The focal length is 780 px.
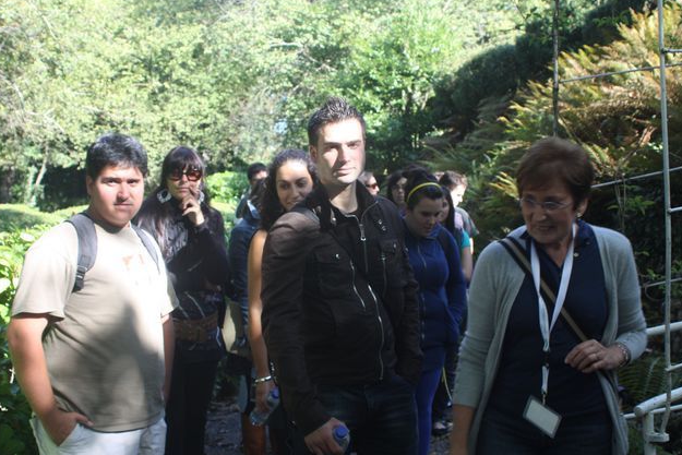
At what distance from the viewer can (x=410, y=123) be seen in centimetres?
2020

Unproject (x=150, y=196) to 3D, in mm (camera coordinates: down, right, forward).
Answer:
(-195, -1219, 4993)

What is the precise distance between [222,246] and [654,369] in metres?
2.97

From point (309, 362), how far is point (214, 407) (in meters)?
5.15

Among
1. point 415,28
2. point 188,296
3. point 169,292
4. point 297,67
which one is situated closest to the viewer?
point 169,292

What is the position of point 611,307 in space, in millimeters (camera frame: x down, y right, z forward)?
(286, 970, 2809)

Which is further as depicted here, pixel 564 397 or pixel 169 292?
pixel 169 292

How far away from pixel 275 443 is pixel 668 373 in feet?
8.64

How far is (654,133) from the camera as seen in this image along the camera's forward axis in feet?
26.9

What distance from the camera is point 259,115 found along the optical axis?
35447 millimetres

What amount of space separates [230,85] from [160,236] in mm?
32616

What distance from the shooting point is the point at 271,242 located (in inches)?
121

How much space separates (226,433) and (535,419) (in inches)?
190

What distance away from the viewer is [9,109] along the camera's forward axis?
16.2 meters

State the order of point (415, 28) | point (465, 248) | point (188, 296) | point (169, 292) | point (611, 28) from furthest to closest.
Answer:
point (415, 28), point (611, 28), point (465, 248), point (188, 296), point (169, 292)

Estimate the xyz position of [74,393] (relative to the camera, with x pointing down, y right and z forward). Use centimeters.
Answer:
(66, -107, 314)

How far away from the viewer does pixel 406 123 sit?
66.7 feet

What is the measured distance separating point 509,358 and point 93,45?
2486 cm

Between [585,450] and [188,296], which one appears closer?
[585,450]

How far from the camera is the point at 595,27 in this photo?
43.1 ft

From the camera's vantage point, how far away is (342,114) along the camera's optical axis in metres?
3.21

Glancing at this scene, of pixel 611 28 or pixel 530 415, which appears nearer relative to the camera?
pixel 530 415

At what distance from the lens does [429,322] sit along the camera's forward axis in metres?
5.07
